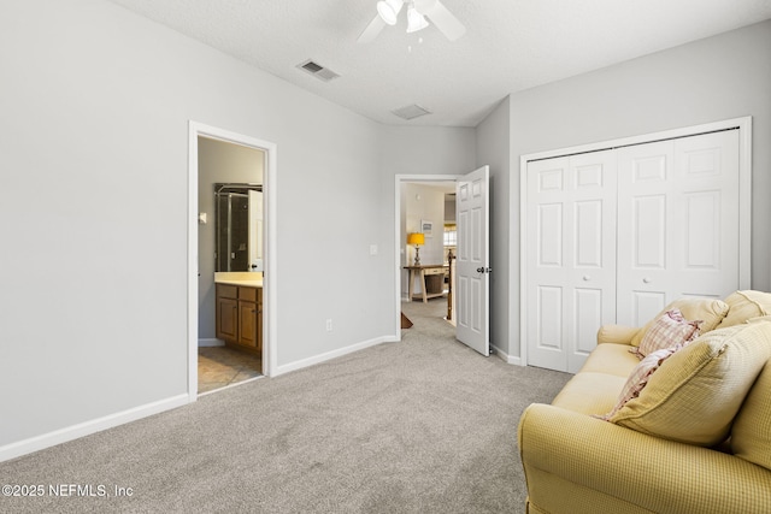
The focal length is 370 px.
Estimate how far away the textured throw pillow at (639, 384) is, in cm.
123.3
